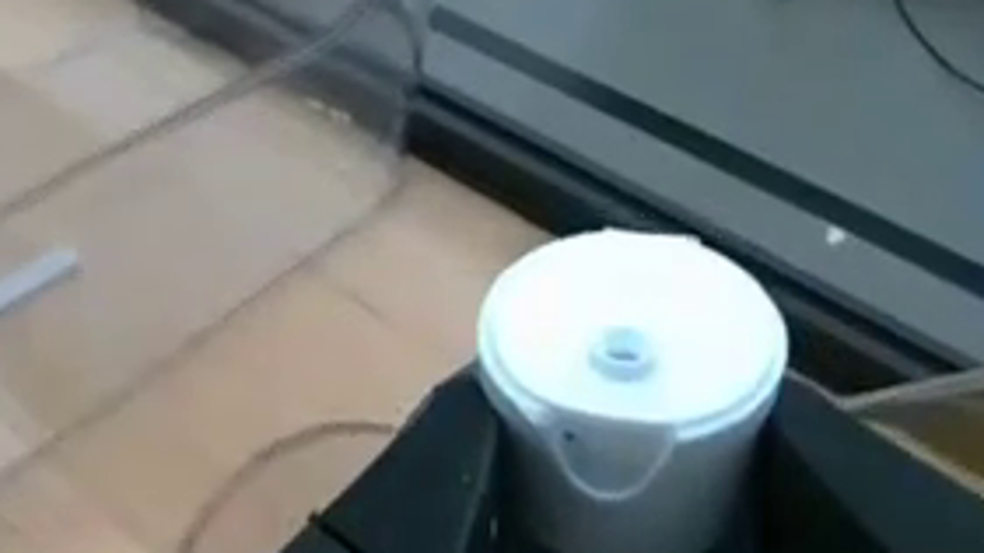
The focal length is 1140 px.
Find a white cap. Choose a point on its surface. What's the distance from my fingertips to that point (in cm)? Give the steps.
Where the fingertips would meet: pixel (621, 426), depth ≈ 10.9 cm
White cap: pixel (632, 330), depth ≈ 10.0 cm
Ahead = object depth - fingertip depth = 10.0 - 10.9 = -0.9 cm
Right of the fingertips ≈ 0.0 cm
Down from the fingertips ≈ -1.0 cm
Straight-line distance = √(ahead² + right² + down²) = √((-0.9)² + 0.0² + (-1.0)²) = 1.3 cm
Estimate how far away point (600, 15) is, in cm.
209.9
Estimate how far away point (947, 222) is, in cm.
171.4
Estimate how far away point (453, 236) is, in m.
0.36
